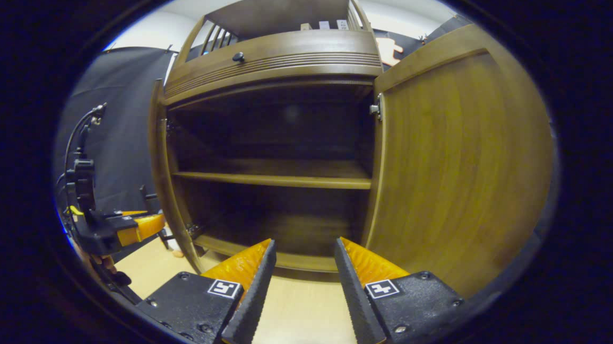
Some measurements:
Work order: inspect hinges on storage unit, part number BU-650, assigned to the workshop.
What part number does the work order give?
BU-650

Determine the distance from the point at (401,228) to the open cabinet at (277,54). Roughly is fine.
Roughly 39 centimeters.

Checking: how far is the point at (394,143) from the point at (207,155)? Roughly is fine.
Roughly 56 centimeters.

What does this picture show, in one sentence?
A fisheye view from a gripper facing an open, empty wooden cabinet.

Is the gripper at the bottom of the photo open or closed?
It is open.

Compute the depth of the point at (207,155) in camera coordinates. Roughly is fine.
Roughly 52 centimeters.

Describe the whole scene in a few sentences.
A brown wooden cabinet stands with its doors open, showing an empty interior with one shelf, and there is a drawer above the opening. Two black and orange gripper fingers reach in from the bottom of the view, and another black and orange robotic device is on the left. Dark curtain-like material hangs in the background, and the floor or surface below is pale.

Roughly how far is the point at (201,124) from the point at (381,146) in the actual scene? Roughly is fine.
Roughly 54 centimeters.

